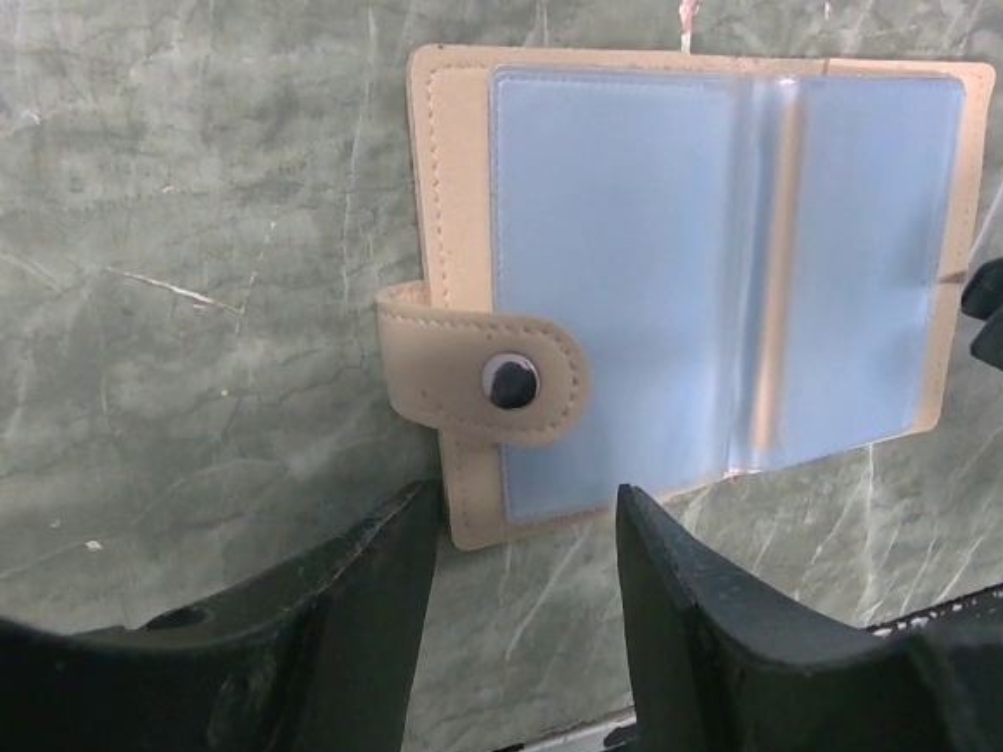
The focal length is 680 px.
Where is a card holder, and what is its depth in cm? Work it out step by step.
Position in the image: (728, 237)
Endpoints: (675, 490), (690, 58)
Apparent span = √((690 − 675)² + (490 − 58)²) = 432 px
Physical span ≈ 10.2 cm
Depth = focal length × physical span / apparent span = 680 × 10.2 / 432 = 16.1 cm
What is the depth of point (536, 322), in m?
0.136
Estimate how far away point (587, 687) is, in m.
0.193
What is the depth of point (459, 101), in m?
0.128
